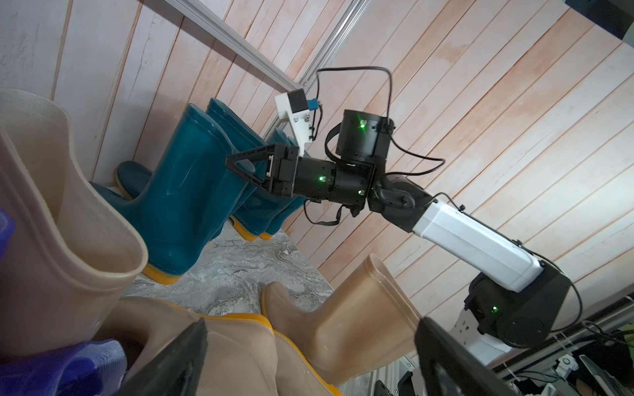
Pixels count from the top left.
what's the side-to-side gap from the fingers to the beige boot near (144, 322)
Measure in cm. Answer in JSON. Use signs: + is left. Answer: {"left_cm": 17.0}
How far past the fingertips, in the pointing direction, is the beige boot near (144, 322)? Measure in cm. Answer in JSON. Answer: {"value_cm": 8.7}
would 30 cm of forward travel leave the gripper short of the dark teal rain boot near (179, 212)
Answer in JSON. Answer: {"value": false}
